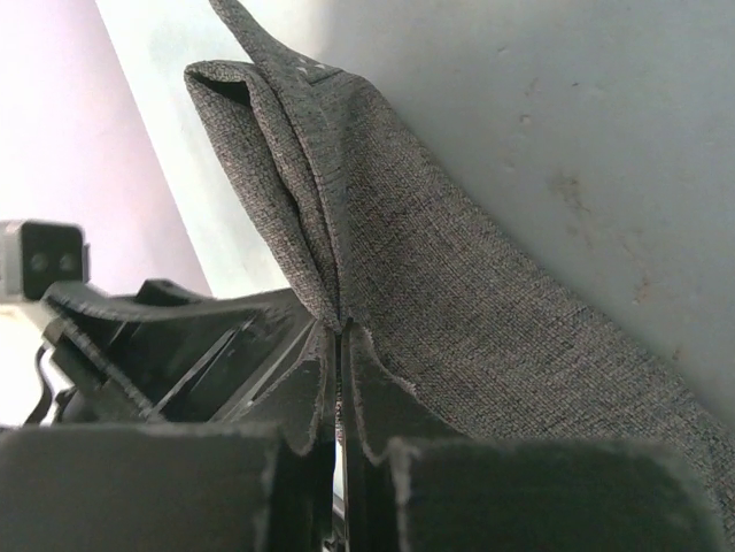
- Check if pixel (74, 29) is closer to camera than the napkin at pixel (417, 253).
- no
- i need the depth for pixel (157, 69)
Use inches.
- approx. 16 in
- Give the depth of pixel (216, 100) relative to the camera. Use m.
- approx. 0.14 m
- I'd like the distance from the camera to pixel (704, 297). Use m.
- approx. 0.12 m
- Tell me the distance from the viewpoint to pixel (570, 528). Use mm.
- approx. 30 mm
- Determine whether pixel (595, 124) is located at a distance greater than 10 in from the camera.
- no
